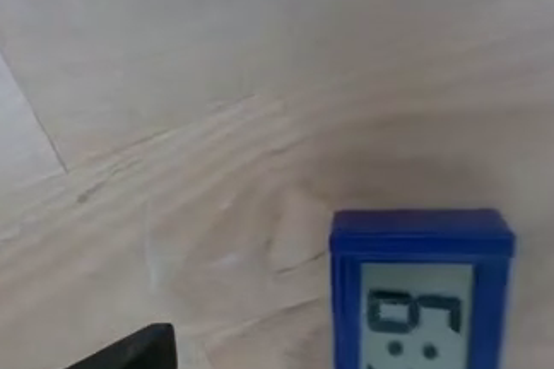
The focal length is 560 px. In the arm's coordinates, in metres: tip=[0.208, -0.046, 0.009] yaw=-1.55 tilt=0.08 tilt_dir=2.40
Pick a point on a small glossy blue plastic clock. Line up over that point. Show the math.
Small glossy blue plastic clock: pixel (419, 349)
Spot straight below the gripper: (368, 311)
Gap right in the image: about 0.012 m
Gap up in the image: about -0.009 m
Image right, in the arm's axes = (cos(yaw), sin(yaw)) = (cos(-1.55), sin(-1.55)) = (0.021, -1.000)
Image up, in the arm's axes = (-sin(yaw), cos(yaw)) = (1.000, 0.021)
Move = gap right * image right + gap up * image up = 0.012 * (0.021, -1.000) + (-0.009) * (1.000, 0.021) = (-0.009, -0.012) m
New position = tip + move = (0.208, -0.046) + (-0.009, -0.012) = (0.199, -0.058) m
Distance to move = sqrt((-0.009)^2 + (-0.012)^2) = 0.015 m
Already lined up (within 0.02 m)? 0.015 < 0.02, so yes
